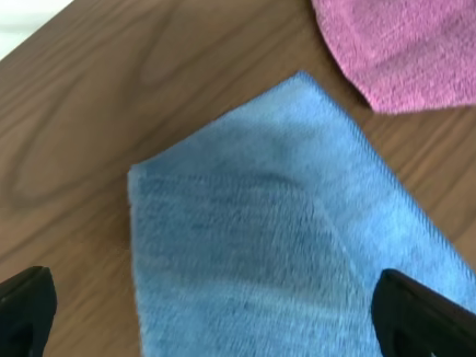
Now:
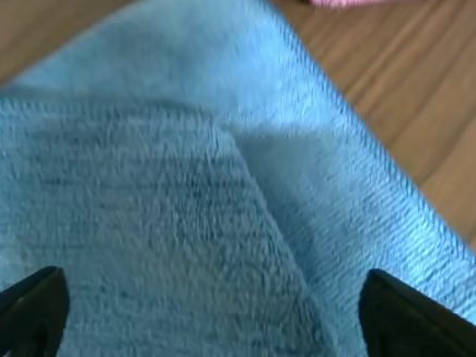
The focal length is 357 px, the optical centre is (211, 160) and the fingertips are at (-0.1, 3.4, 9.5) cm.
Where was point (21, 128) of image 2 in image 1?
[180, 190]
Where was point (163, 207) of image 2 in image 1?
[278, 247]
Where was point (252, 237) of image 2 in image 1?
[338, 270]
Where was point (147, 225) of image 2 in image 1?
[266, 258]
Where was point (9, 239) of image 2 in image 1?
[173, 263]
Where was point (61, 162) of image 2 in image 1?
[204, 214]
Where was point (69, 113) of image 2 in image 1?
[211, 182]
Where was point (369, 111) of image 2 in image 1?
[414, 187]
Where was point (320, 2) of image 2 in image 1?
[378, 112]
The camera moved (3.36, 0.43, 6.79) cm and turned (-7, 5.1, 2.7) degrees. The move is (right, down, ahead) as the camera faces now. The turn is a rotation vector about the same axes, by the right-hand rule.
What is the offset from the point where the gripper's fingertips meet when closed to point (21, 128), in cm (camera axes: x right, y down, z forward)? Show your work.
Same point in image 1: (180, 190)
Lens distortion: small
With the camera's turn undone = (180, 190) rotated by (7, -5.1, -2.7) degrees = (148, 149)
Disparity in x = 148 - 21 = 127 px
Pixels from centre = 148 - 211 = -63 px
Depth = (focal length * move right - pixels from centre * move ahead) / disparity = (357 * 3.36 - (-63) * 6.79) / 127 = (1199.52 - (-427.77)) / 127 = 1627.29 / 127 = 12.8 cm
Right of the camera = (x - centre x) * depth / focal length = (21 - 211) * 12.8 / 357 = -6.8 cm
Down from the camera = (y - centre y) * depth / focal length = (128 - 160) * 12.8 / 357 = -1.1 cm
Offset = (right, down, depth) - fingertips = (-6.8, -1.1, 12.8) - (-0.1, 3.4, 9.5) = (-6.7, -4.5, 3.3) cm
Would closing now pinch that exact spot? no
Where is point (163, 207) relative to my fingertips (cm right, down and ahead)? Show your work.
Same point in image 1: (278, 247)
Lens distortion: small
With the camera's turn undone = (278, 247) rotated by (7, -5.1, -2.7) degrees = (247, 199)
Disparity in x = 247 - 163 = 84 px
Pixels from centre = 247 - 211 = 36 px
Depth = (focal length * move right - pixels from centre * move ahead) / disparity = (357 * 3.36 - 36 * 6.79) / 84 = (1199.52 - 244.44) / 84 = 955.08 / 84 = 11.4 cm
Right of the camera = (x - centre x) * depth / focal length = (163 - 211) * 11.4 / 357 = -1.5 cm
Down from the camera = (y - centre y) * depth / focal length = (207 - 160) * 11.4 / 357 = 1.5 cm
Offset = (right, down, depth) - fingertips = (-1.5, 1.5, 11.4) - (-0.1, 3.4, 9.5) = (-1.4, -1.9, 1.9) cm
Would closing now pinch that exact spot? no
